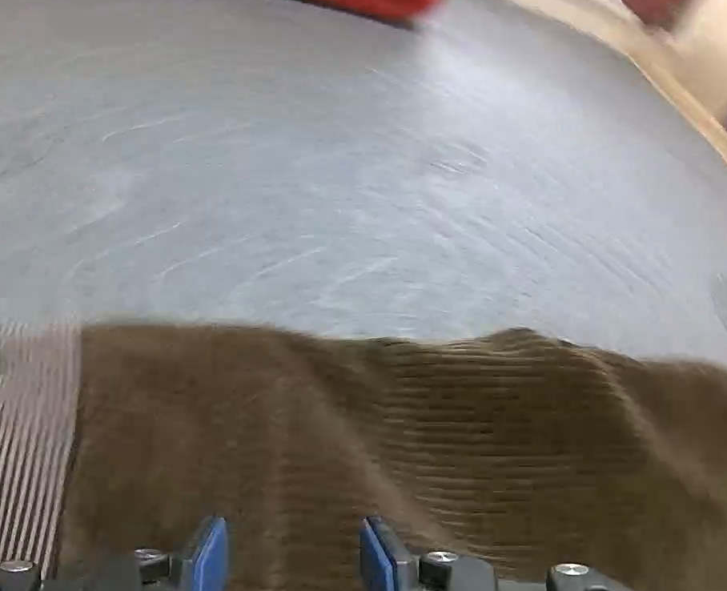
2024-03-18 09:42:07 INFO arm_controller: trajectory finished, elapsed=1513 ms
Compute the depth of the point at 461,101 in camera coordinates. In centimeters, please.
Answer:
~66.3 cm
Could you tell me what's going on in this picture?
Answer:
A gripper with blue-tipped fingers is above a rumpled brown ribbed cloth, with a striped fabric at the left, a pale grey-blue surface beyond and part of something red at the top edge.
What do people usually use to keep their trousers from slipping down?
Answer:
A belt or braces
Where along the depth axis is the point at 321,169, counting from the camera in centimeters?
Answer:
~45.0 cm
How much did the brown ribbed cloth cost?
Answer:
The photo doesn't show what the brown cloth cost, so I can't tell.
The point at 100,30 is how far from the camera in centimeters?
Answer:
~51.4 cm
What distance separates the point at 232,170 from the camera in centimeters?
Answer:
~40.7 cm
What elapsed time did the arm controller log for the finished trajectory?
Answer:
The logged elapsed time was 1513 ms.
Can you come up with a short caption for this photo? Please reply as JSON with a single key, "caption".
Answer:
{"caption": "Gripper fingers over a rumpled brown cloth on a pale grey-blue surface"}
